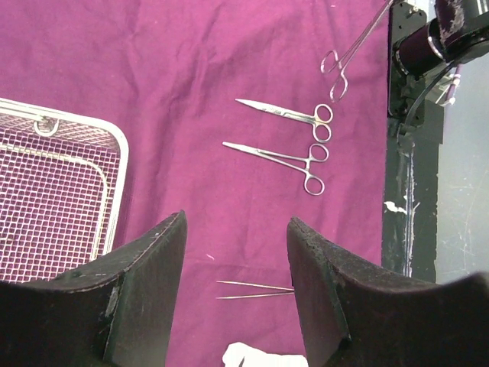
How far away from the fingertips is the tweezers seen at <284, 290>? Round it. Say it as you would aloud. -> nine inches
